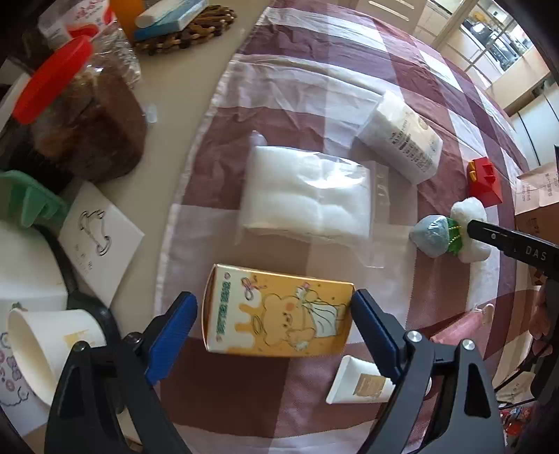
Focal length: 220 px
Q: What is the depth value of the white tube @ (360, 382)? A rough figure will do.
A: It's roughly 5 inches from the lens.
Q: is the yellow carton @ (280, 314) more distant from the lens than the checked cloth @ (349, 87)
A: No.
Q: How far away does pixel (452, 272) sit from the point where this was shot? A rough figure will do.
A: It's about 7 inches away.
Q: Which is further off, pixel (388, 179) or pixel (101, 155)?
A: Pixel (388, 179), it's more distant.
Q: Estimate the distance from the camera to pixel (132, 248). A rough figure will do.
A: Pixel (132, 248) sits about 6 inches away.
Q: How far does pixel (217, 180) lie from the point of view of this shot? A rough figure will do.
A: Approximately 6 inches.
Q: Please compute the straight-line distance between the checked cloth @ (349, 87) and the yellow carton @ (280, 314). A rough figure will do.
A: Somewhere around 9 inches.
